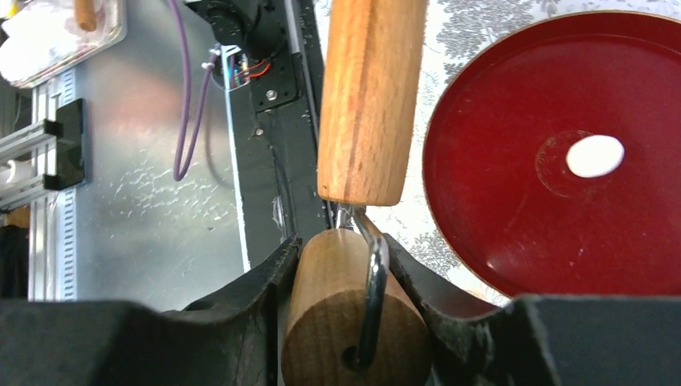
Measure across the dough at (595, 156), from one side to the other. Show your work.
True size ≈ 4.0 cm
Edges: (595, 135), (595, 177)
Apparent size = 177 - 135 = 42 px
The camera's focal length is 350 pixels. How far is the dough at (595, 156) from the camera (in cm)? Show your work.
Distance from the camera = focal length × true size / apparent size = 350 × 4.0 / 42 = 33.3 cm
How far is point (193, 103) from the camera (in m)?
0.54
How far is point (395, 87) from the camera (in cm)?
8.6
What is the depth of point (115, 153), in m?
0.59
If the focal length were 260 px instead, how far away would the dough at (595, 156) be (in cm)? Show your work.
Distance from the camera = focal length × true size / apparent size = 260 × 4.0 / 42 = 24.8 cm
